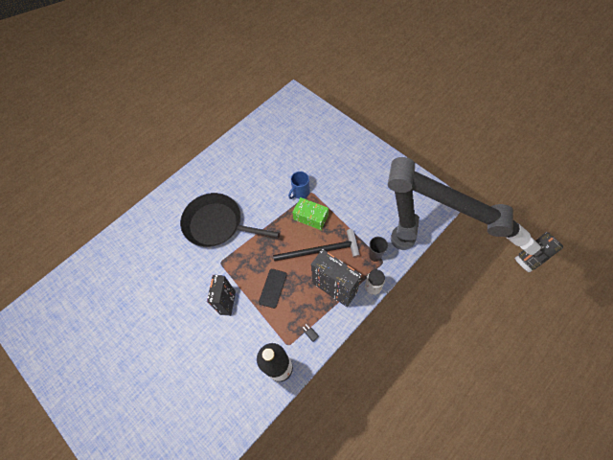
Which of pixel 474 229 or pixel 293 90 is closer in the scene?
pixel 293 90

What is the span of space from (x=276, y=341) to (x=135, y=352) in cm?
49.5

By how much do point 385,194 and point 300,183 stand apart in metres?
0.352

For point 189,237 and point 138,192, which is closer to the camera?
point 189,237

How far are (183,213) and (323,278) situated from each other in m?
0.640

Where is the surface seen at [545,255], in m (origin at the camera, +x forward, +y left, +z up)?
(1.292, -0.774, -0.082)

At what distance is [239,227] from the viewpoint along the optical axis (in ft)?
5.048

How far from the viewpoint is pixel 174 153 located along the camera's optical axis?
109.94 inches

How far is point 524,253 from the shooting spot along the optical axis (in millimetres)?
1378

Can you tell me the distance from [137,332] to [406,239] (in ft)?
3.352

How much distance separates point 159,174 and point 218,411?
186.1 centimetres

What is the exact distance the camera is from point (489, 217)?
3.949 feet

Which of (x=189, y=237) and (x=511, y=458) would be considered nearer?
(x=189, y=237)

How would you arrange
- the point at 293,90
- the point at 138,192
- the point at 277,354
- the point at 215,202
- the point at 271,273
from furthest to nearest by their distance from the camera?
the point at 138,192 → the point at 293,90 → the point at 215,202 → the point at 271,273 → the point at 277,354

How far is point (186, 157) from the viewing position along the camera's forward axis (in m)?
2.774

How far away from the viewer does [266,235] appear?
150.5cm

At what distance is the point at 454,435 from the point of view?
197.2 centimetres

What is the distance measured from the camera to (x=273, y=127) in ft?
5.906

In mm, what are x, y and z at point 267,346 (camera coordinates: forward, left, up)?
(1134, 110, -331)

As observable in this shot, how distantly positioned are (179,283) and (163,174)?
143.9 centimetres

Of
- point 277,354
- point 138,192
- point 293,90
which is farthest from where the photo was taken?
point 138,192

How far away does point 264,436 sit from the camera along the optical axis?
2005 mm

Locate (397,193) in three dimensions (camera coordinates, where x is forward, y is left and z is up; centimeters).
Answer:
(121.3, -27.8, 11.2)
